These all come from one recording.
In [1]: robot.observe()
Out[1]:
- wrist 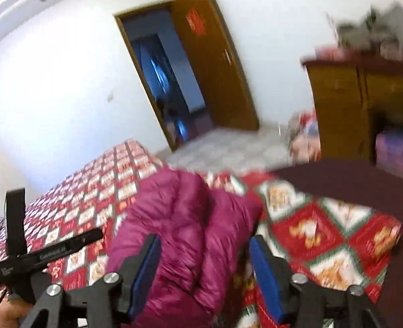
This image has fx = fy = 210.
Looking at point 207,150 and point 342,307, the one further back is point 207,150.
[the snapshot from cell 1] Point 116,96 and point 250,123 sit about 1.54 m from each other.
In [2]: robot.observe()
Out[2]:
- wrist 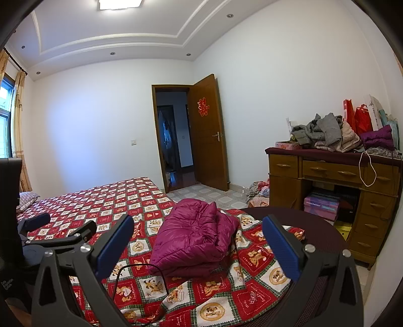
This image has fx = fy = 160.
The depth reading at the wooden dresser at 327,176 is 0.66 m.
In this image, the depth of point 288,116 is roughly 1.29 m.
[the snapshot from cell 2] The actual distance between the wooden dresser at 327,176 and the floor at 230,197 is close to 1.62 m.
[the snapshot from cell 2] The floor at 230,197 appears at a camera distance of 2.22 m.
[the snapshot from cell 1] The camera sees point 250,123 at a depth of 2.15 m.
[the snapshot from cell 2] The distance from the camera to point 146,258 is 0.40 m.
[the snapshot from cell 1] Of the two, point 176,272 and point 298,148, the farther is point 298,148.
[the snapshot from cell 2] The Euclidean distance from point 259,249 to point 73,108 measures 2.87 m.
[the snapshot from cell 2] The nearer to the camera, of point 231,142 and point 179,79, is point 231,142.
